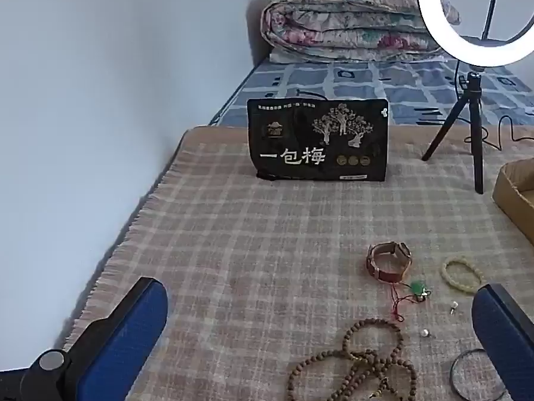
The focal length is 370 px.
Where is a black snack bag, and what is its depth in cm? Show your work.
Pixel: (296, 137)
Edges: (249, 138), (387, 140)
Apparent span = sqrt((387 - 249)**2 + (140 - 138)**2) = 138 px
Actual span ~ 23.3 cm
Depth = focal length * actual span / apparent span = 370 * 23.3 / 138 = 62.5 cm
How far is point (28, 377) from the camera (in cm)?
5.5
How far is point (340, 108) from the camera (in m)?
0.587
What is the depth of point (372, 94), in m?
1.039
